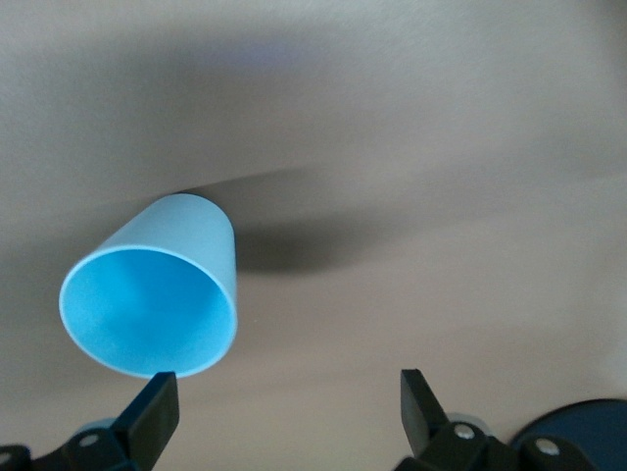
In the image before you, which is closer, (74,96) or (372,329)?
(74,96)

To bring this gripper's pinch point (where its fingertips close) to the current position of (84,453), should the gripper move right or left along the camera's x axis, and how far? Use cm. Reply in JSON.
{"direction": "left", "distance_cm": 4.9}

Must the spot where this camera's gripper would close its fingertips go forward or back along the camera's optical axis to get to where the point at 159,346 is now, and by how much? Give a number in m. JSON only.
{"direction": "forward", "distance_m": 0.033}

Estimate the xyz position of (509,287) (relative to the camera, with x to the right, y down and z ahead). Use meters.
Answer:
(0.147, 0.038, 0.285)

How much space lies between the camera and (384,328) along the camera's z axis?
29.6 cm

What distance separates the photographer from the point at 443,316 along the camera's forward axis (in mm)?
294

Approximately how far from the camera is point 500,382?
335 mm

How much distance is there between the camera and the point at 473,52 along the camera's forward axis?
0.674 feet

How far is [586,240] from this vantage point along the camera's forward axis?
27.0 cm

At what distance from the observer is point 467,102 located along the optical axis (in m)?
0.219

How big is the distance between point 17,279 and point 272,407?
0.716ft

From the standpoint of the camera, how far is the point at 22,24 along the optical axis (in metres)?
0.186

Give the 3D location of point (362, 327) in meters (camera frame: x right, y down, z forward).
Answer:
(0.036, 0.070, 0.294)

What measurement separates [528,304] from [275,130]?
0.234 meters

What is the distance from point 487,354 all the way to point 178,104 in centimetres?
30.0

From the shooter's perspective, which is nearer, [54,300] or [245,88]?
[245,88]

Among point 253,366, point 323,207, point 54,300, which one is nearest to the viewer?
point 323,207

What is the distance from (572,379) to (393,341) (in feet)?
0.592

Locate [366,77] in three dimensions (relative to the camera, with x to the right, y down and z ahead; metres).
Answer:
(0.028, -0.088, 0.208)

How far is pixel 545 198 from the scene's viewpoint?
0.826 feet

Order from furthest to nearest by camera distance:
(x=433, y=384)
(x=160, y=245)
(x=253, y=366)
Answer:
(x=433, y=384) > (x=253, y=366) > (x=160, y=245)

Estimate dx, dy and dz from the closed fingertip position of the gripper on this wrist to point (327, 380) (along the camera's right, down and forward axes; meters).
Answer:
(0.021, 0.061, 0.155)

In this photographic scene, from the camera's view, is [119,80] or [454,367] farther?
[454,367]

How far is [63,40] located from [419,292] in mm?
265

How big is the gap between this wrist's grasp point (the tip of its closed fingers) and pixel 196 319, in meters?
0.076

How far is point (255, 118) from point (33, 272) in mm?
184

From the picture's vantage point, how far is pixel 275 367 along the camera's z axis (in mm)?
308
